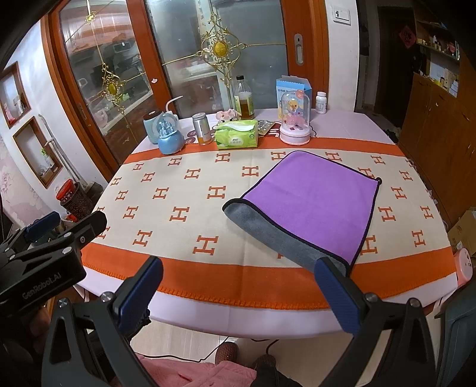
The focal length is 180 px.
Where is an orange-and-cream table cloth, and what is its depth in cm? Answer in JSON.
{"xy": [223, 284], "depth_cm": 31.4}
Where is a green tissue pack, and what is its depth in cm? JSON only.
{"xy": [232, 135], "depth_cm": 54.3}
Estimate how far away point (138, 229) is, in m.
0.425
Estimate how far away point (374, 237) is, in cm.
31.4
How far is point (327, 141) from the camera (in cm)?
55.3
